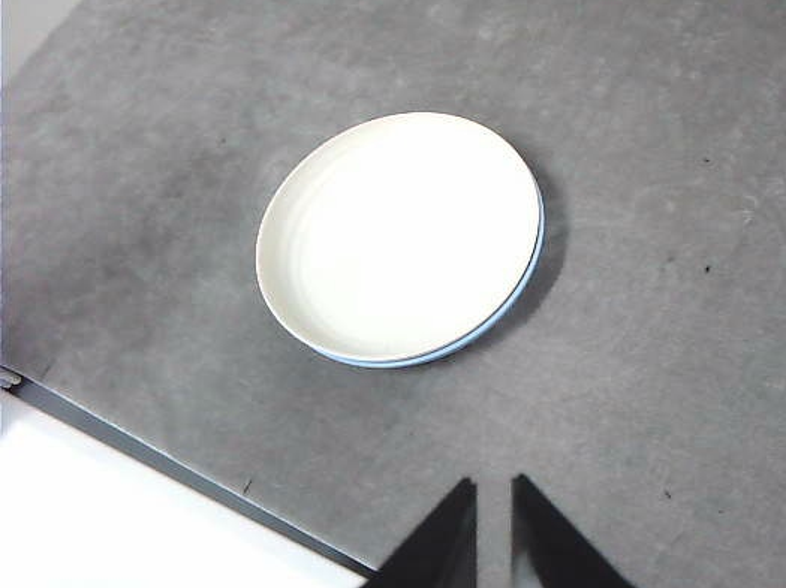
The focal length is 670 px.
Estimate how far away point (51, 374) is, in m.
0.528
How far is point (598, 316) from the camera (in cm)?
43.4
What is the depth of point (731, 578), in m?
0.351
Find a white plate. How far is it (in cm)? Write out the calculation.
Location: (400, 238)
Endpoints: (301, 339), (500, 140)
Size in pixels = sqrt((500 - 301)^2 + (339 - 140)^2) = 281 px
Actual size ≈ 19.6 cm
Depth = focal length * actual size / size in pixels = 670 * 19.6 / 281 = 46.7 cm
